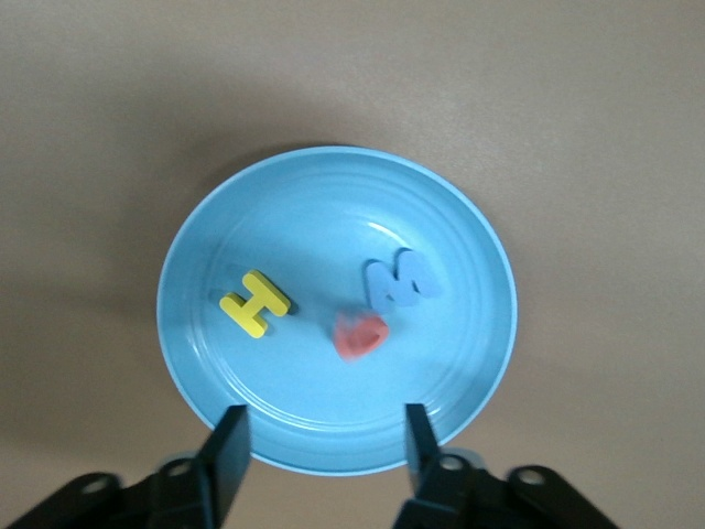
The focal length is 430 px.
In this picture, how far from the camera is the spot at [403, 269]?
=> 244 millimetres
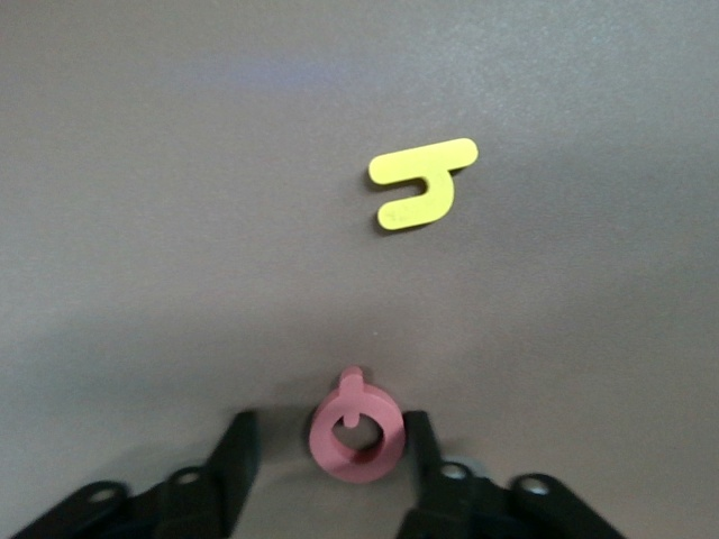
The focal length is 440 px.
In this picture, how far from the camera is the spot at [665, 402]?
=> 153 millimetres
